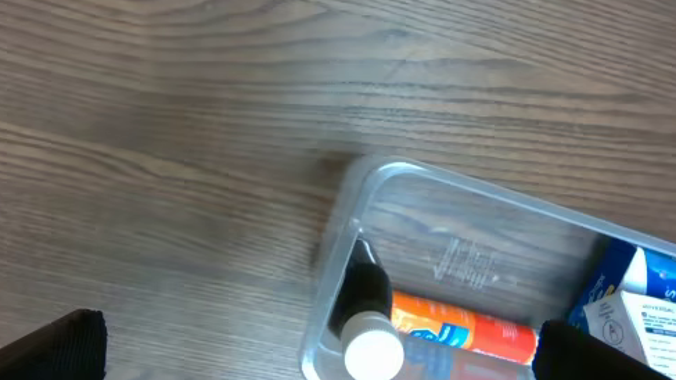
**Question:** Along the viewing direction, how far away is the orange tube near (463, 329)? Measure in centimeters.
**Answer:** 32.4 centimeters.

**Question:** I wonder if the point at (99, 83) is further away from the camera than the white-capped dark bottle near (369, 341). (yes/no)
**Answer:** Yes.

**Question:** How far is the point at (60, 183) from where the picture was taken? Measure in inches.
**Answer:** 11.7 inches.

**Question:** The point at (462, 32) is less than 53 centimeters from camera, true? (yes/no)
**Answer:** Yes.

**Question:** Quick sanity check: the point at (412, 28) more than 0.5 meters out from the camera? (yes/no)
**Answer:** No.

